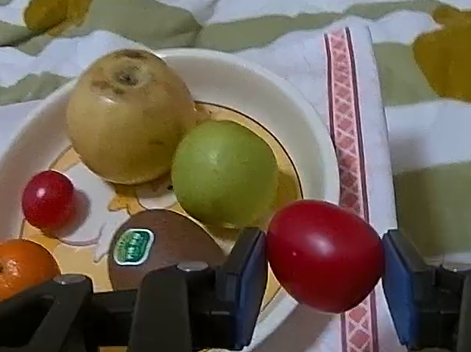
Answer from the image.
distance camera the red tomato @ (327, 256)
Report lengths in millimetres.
Approximately 129 mm.
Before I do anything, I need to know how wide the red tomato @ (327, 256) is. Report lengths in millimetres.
Approximately 30 mm.
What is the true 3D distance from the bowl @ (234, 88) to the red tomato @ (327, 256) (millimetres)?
Approximately 206 mm.
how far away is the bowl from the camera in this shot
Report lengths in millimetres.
Approximately 324 mm.
